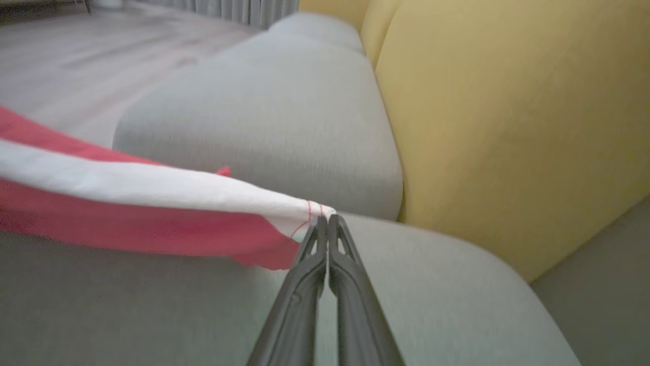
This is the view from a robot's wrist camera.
distant one of the surface at (338, 73), the surface at (232, 22) ... The surface at (232, 22).
further back: the surface at (174, 300) or the surface at (507, 241) ... The surface at (507, 241).
the surface at (512, 43) camera distance ... 0.34 meters.
distance the surface at (507, 241) to the surface at (232, 22) ... 3.45 meters.
nearer item, the surface at (585, 253) vs the surface at (399, 281) ... The surface at (399, 281).
